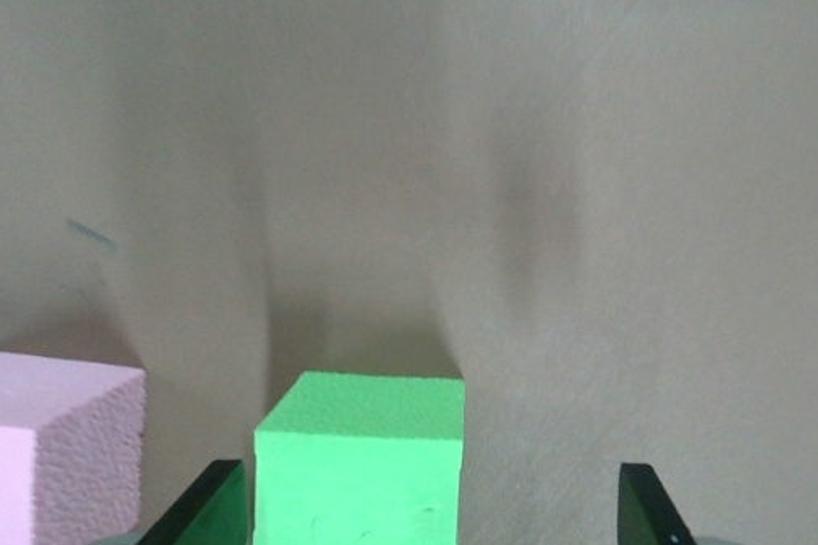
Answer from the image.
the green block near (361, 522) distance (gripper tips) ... 21 mm
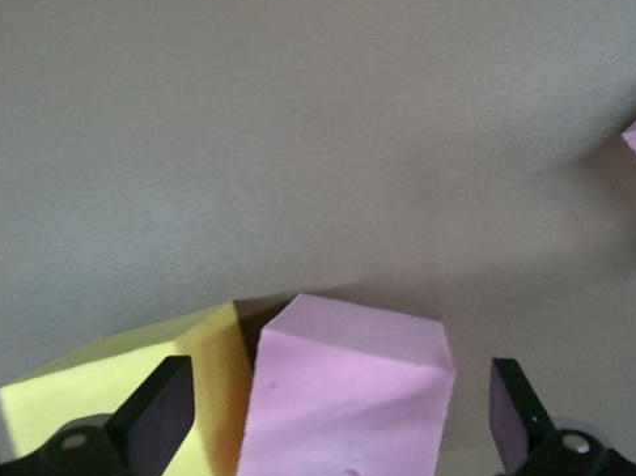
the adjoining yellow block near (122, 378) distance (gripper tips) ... 71 mm
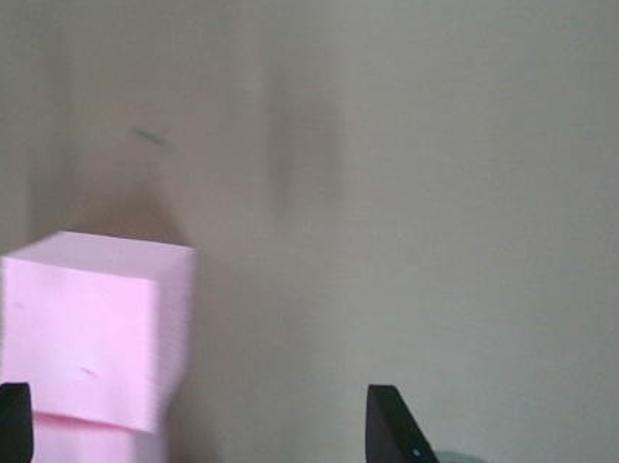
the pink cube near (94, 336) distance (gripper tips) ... 64 mm
